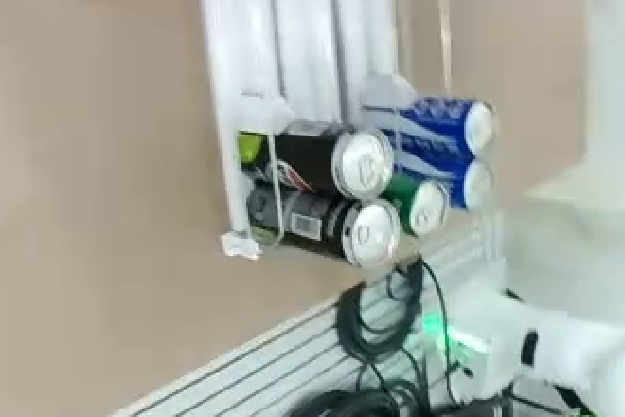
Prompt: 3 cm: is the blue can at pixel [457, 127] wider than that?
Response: Yes

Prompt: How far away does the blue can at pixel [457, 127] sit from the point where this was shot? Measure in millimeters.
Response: About 603 mm

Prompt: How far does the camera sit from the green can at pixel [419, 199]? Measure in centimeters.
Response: About 56.7 cm

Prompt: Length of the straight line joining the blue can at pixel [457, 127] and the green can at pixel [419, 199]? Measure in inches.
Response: About 3.3 in

